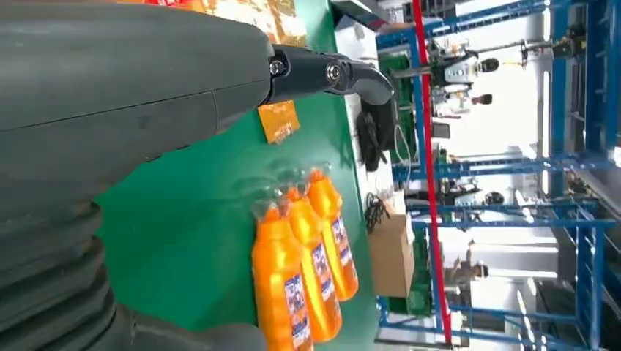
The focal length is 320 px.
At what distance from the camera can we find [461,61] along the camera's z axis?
11.302 ft

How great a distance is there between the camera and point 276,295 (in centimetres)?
43.6

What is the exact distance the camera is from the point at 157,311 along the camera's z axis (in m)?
0.310

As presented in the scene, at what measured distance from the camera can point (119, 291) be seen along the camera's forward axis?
0.276 m

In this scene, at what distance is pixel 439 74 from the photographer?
355.5 centimetres
